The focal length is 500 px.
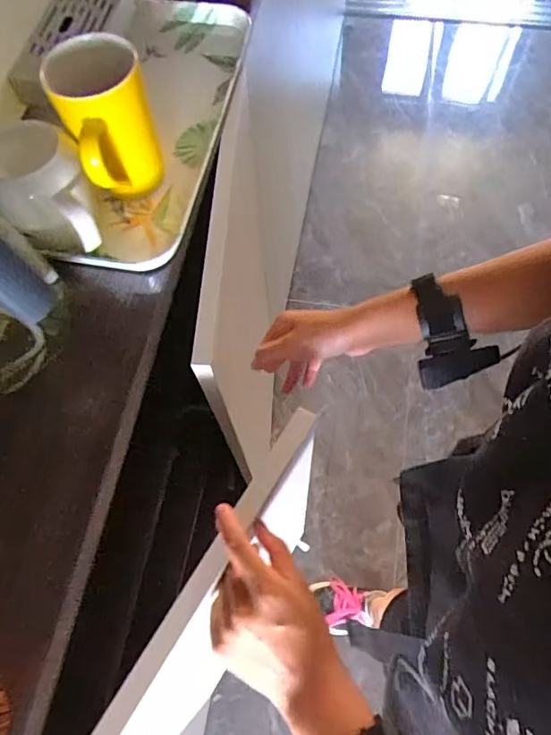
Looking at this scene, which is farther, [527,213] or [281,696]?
[527,213]

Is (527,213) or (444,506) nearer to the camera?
(444,506)

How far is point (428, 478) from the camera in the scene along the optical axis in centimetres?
51.2

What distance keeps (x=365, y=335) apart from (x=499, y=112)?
1760mm

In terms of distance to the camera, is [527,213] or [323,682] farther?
[527,213]

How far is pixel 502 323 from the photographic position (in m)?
0.426

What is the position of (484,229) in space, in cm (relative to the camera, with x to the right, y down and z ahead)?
(67.0, -44.3, 160.6)

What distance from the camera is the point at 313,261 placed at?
1.567 metres

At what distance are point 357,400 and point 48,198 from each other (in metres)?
1.178

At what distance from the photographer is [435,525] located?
48.9cm

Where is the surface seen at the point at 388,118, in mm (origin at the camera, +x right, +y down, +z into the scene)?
(435, -958, 1927)

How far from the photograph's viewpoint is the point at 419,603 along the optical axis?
482 millimetres

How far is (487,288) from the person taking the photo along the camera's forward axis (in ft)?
1.345

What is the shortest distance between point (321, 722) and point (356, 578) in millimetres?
1012

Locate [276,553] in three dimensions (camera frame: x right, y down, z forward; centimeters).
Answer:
(0.1, 15.1, 40.4)

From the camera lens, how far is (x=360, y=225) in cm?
171.1

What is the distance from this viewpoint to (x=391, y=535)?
4.370 ft

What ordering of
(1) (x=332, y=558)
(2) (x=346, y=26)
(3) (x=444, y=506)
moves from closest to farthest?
1. (3) (x=444, y=506)
2. (1) (x=332, y=558)
3. (2) (x=346, y=26)

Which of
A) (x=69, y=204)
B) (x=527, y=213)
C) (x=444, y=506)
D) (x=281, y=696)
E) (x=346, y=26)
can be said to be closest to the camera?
(x=281, y=696)

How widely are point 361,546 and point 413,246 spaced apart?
2.988 feet

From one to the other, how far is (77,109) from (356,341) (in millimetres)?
303

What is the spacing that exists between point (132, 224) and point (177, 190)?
0.194ft

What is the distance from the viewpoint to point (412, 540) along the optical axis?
515mm
